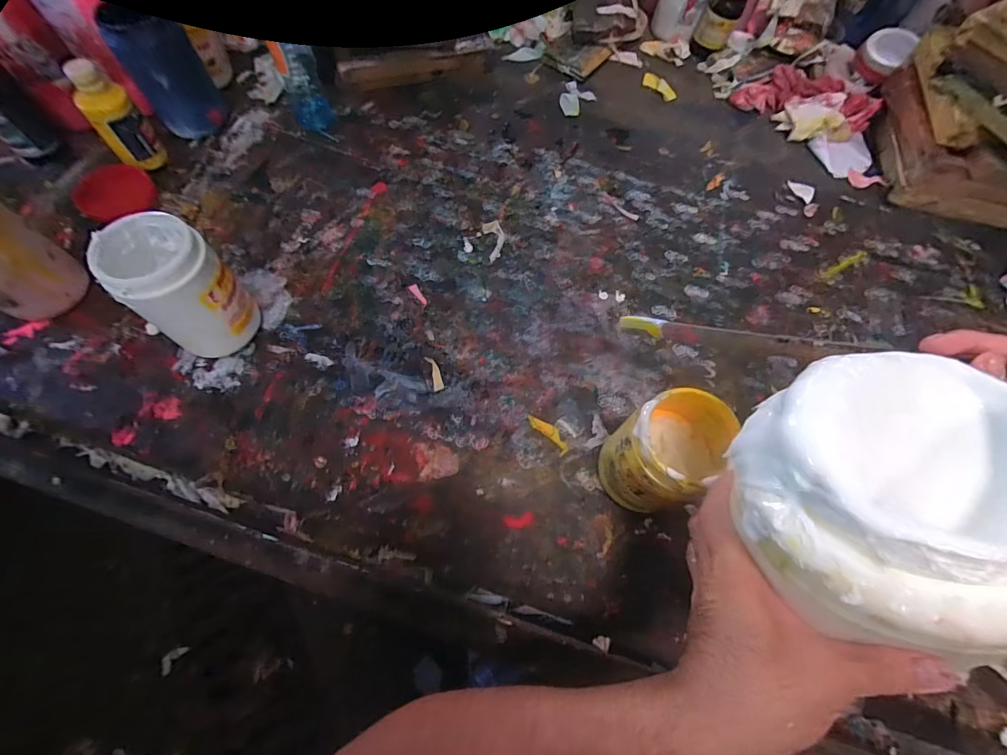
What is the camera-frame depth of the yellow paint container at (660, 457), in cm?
42.2
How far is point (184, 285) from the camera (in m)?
0.423
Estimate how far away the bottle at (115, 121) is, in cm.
58.9
